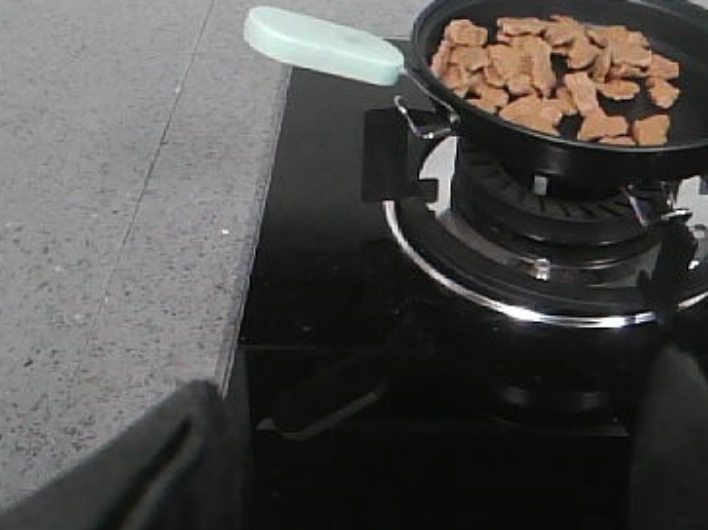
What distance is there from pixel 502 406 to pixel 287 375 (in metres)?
0.087

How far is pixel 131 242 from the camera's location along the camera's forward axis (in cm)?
45.7

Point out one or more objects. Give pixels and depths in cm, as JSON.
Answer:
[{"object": "black pan", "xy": [599, 88], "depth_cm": 43.4}, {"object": "meat", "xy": [552, 73], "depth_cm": 44.0}]

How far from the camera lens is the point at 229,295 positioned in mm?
430

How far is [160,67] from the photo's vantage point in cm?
57.8

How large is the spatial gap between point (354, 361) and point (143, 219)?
138 mm

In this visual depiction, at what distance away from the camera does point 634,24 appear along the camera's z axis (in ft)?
1.565

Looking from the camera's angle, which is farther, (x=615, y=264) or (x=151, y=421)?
(x=615, y=264)

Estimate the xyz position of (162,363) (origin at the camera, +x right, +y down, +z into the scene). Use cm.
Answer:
(-7.7, 4.0, 40.0)

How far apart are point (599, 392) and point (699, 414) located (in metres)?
0.290

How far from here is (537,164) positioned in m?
0.374

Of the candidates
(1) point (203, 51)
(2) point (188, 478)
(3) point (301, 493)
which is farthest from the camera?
(1) point (203, 51)

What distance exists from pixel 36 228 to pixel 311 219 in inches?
4.94

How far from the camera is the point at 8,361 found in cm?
40.2

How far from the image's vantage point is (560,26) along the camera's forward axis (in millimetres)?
472

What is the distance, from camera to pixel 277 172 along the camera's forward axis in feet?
1.637

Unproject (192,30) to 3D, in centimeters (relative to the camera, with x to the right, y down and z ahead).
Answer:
(-10.1, -14.8, 61.3)

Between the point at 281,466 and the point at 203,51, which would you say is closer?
the point at 281,466
